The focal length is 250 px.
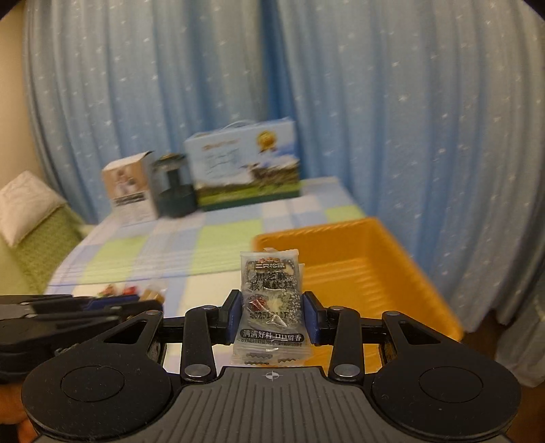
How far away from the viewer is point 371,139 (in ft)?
2.389

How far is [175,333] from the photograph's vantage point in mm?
86

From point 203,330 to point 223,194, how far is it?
609 mm

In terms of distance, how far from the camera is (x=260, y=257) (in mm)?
158

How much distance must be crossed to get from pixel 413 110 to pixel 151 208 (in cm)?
83.7

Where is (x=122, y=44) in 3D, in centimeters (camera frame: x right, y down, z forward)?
(-60.9, -78.6, 69.4)

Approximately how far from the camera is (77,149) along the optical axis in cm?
102.7

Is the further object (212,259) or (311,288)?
(212,259)

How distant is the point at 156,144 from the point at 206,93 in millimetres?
294

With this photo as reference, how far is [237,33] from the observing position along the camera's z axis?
58.4 cm

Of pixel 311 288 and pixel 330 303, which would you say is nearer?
pixel 330 303

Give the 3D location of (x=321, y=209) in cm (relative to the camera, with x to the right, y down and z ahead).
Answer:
(12.1, -6.3, 60.9)

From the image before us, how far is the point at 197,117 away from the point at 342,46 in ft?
1.852

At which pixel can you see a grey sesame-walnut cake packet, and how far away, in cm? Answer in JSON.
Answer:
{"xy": [270, 296], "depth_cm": 13.9}

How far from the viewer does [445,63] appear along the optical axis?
53.1 centimetres

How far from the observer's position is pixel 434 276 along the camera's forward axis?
1.015 meters

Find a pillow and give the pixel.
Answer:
(23,203)

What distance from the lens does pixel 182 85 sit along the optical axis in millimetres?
769

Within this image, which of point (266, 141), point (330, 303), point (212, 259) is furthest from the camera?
point (266, 141)
